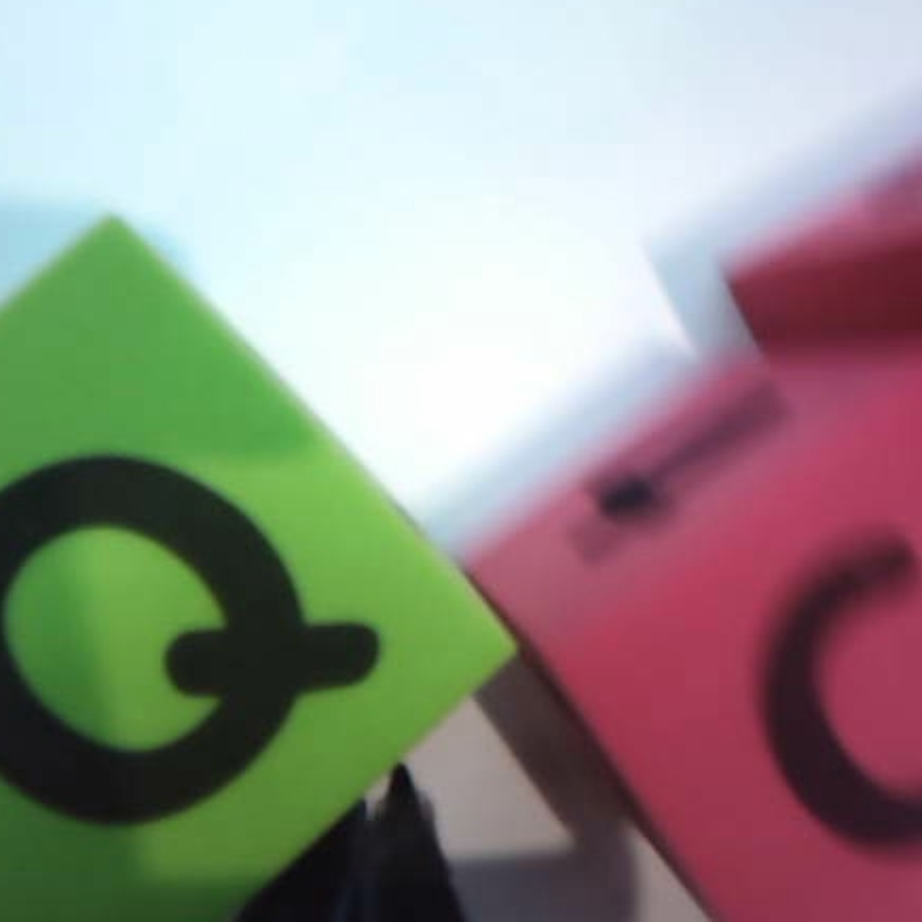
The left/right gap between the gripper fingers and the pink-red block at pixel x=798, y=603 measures four centimetres to the right.
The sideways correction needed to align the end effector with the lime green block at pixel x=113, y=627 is two centimetres to the left.
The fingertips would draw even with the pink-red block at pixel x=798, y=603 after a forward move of one centimetre.
